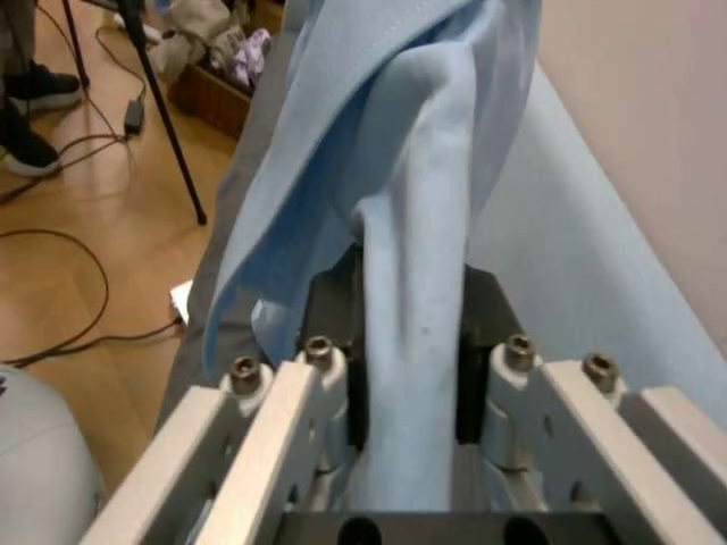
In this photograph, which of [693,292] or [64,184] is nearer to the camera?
[693,292]

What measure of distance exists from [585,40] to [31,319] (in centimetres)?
139.5

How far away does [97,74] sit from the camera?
1.397 m

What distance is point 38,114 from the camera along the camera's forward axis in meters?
1.207

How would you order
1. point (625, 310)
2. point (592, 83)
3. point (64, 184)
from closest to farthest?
point (625, 310) → point (592, 83) → point (64, 184)

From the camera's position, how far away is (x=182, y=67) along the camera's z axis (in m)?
1.398

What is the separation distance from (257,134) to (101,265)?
53.8cm

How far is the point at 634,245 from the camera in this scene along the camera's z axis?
23.49 inches

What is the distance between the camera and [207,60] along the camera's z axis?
142.7cm

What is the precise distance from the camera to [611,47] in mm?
731

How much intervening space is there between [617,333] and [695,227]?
176 millimetres

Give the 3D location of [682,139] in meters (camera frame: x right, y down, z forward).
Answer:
(0.524, -0.166, 0.595)

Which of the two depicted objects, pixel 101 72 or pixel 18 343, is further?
pixel 101 72

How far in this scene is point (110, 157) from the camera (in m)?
1.241

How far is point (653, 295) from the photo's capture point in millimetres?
537

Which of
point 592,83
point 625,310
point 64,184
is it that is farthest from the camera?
point 64,184

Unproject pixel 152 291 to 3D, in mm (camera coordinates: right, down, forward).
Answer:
(-598, 36, 1050)

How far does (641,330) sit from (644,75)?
0.374m

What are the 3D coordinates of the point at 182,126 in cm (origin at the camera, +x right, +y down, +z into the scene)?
(-71.7, -44.5, 146.7)

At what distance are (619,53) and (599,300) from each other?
0.394 m

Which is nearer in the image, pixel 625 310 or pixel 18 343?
pixel 625 310

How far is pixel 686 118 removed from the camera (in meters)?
0.590

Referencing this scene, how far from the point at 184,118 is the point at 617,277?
1533mm
